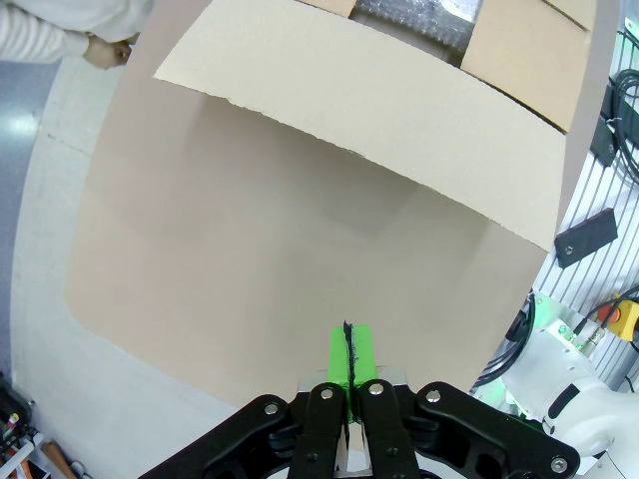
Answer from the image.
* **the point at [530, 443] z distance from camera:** 72 mm.
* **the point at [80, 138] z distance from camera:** 1282 mm.
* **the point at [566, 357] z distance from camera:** 464 mm.
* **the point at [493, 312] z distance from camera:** 423 mm.
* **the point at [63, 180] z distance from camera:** 1319 mm.
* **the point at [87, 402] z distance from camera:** 1537 mm.
